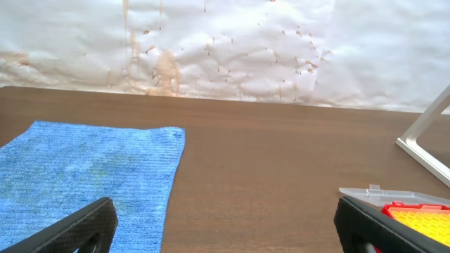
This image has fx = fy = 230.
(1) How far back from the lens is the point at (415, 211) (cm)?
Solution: 25.3 centimetres
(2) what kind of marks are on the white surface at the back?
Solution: Brownish stains and spots
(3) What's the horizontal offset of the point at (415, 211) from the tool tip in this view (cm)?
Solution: right: 21.0 centimetres
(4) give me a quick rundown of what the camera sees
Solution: A brown tabletop with a blue cloth lying flat on the left and a clear, red and yellow plastic item partly in view at the lower right. A white frame-like piece comes in at the right edge, and a stained white sheet or wall is behind the table. Two dark gripper fingers show at the bottom corners.
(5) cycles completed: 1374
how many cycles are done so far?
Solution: 1374 cycles have been completed.
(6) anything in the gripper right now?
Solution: No, it looks empty
